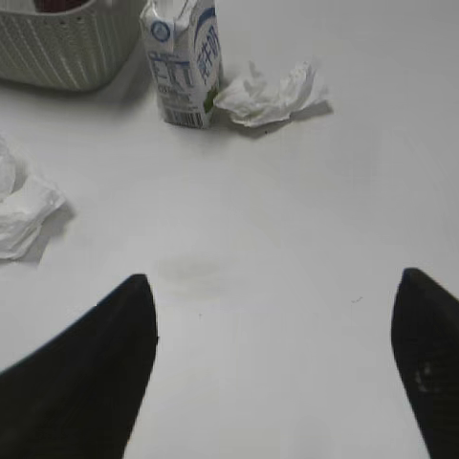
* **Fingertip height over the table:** 205 mm.
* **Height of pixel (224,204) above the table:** 0 mm.
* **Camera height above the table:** 323 mm.
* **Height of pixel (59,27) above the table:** 84 mm.
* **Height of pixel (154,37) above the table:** 94 mm.
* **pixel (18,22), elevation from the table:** 87 mm.
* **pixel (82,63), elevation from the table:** 44 mm.
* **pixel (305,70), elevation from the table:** 30 mm.
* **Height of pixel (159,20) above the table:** 105 mm.
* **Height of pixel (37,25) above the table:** 87 mm.
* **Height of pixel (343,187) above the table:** 0 mm.
